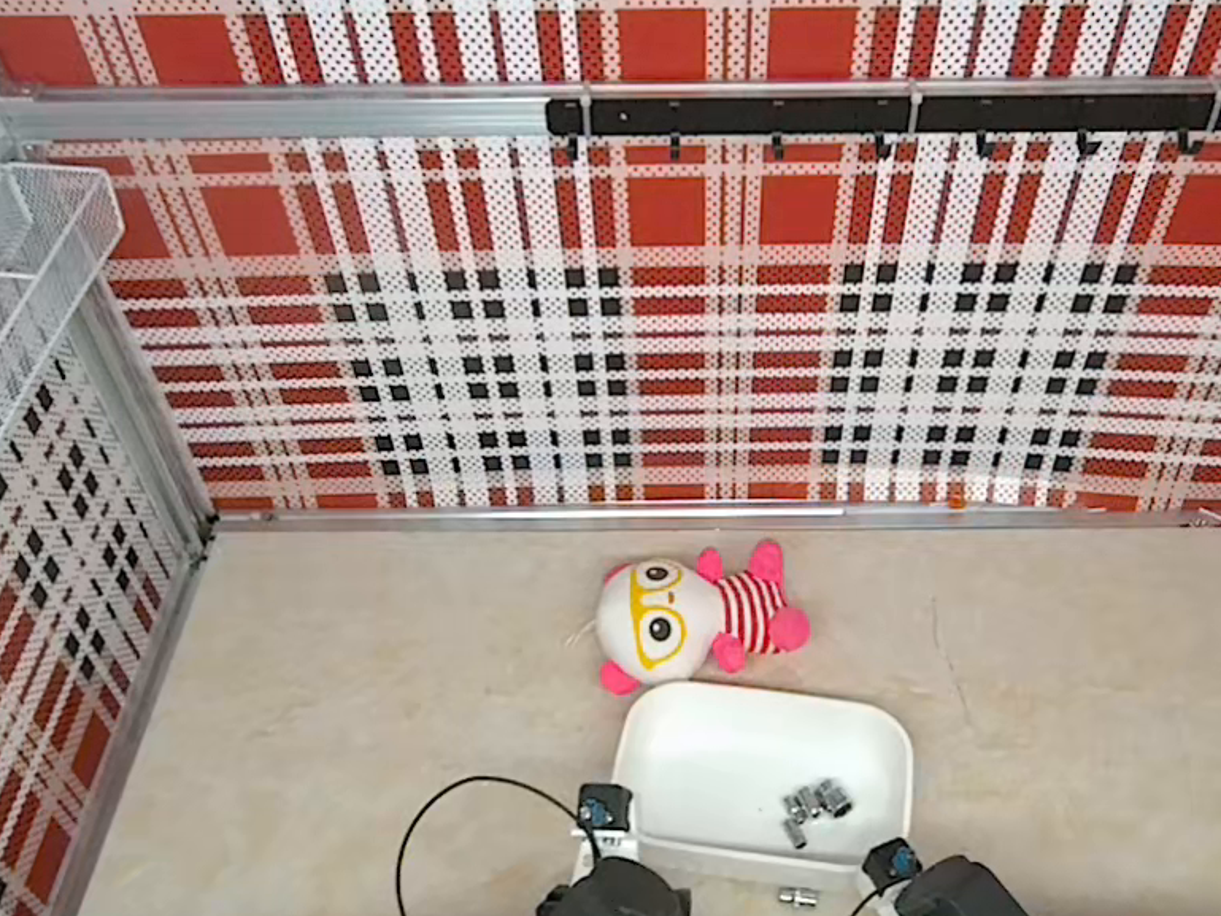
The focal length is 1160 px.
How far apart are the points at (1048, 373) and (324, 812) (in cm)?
80.9
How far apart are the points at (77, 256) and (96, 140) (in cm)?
17.8
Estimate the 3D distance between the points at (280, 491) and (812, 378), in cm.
58.7
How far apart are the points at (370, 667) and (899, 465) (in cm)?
59.7
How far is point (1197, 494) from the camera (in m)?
1.264
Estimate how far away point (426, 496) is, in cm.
127.3
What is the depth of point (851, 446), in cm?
124.9
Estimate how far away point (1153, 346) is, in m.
1.135
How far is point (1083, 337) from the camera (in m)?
1.132
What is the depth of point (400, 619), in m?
1.167
